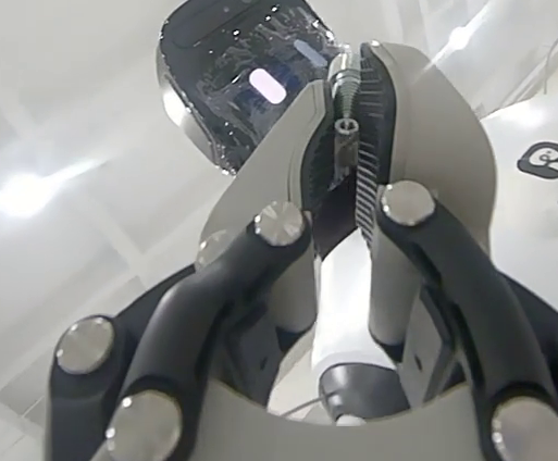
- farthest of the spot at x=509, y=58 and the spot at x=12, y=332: The spot at x=509, y=58.
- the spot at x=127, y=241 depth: 4.15 meters.
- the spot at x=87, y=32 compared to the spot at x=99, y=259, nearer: The spot at x=87, y=32.
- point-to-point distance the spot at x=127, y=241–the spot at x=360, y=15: 2.51 meters.
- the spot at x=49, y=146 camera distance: 3.54 meters.
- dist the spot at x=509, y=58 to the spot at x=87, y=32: 3.99 meters.
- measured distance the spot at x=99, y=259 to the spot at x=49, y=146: 0.99 meters.
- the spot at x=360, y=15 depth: 3.91 meters.
